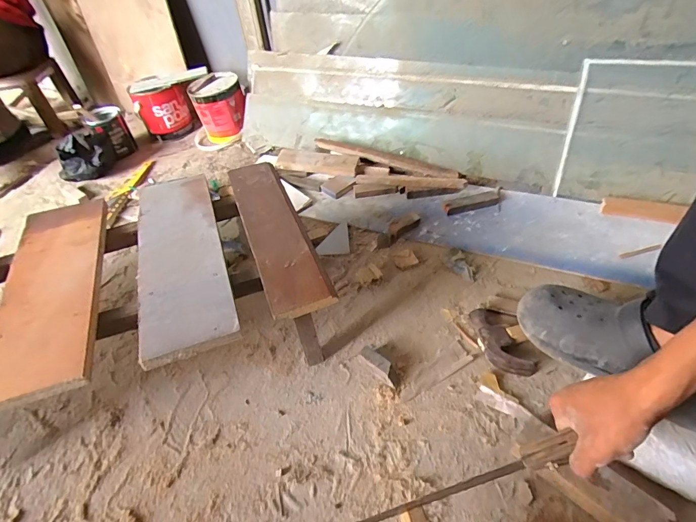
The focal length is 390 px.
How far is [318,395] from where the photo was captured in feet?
2.054

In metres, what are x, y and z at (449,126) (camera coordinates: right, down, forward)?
(0.253, -0.336, 0.979)

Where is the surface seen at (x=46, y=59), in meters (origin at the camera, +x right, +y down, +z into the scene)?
(-1.033, -0.691, 1.348)

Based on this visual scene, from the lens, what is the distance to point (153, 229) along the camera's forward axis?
0.582 m

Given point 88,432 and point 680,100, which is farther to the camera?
point 680,100

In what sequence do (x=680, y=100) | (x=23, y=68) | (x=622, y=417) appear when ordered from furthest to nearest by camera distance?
(x=23, y=68) > (x=680, y=100) > (x=622, y=417)

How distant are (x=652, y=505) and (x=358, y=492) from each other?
0.352 m

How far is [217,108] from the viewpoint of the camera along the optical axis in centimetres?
110.0

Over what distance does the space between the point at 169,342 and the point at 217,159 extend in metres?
0.827

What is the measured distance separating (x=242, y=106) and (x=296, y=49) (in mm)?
221

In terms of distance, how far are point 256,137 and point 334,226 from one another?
1.527 feet

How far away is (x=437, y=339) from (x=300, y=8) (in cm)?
100.4

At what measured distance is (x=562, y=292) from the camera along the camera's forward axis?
1.909 feet

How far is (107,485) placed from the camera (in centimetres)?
56.1

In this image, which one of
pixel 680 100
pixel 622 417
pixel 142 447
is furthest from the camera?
pixel 680 100

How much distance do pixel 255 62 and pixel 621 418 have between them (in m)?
1.159

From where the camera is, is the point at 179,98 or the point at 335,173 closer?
the point at 335,173

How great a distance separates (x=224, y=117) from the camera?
3.683 feet

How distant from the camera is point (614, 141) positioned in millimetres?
852

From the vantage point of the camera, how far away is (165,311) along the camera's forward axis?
18.72 inches

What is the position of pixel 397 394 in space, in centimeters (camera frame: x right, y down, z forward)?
(7.8, 20.8, 61.4)

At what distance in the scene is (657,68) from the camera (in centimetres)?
81.3

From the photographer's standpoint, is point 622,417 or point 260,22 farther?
point 260,22
